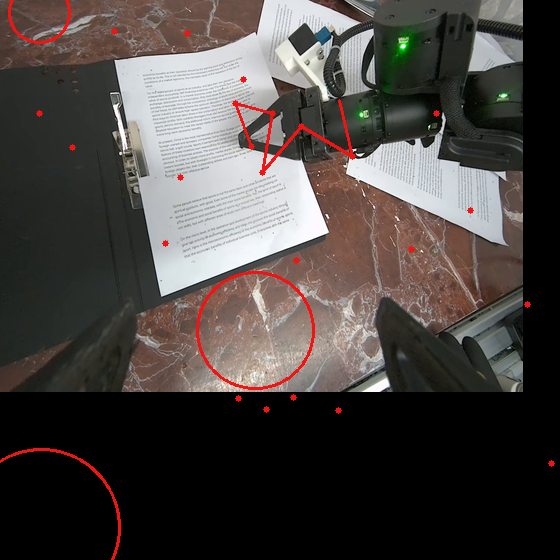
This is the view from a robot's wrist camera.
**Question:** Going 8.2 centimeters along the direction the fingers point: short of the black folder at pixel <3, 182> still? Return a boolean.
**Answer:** True

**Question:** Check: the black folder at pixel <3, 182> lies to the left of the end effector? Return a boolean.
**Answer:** True

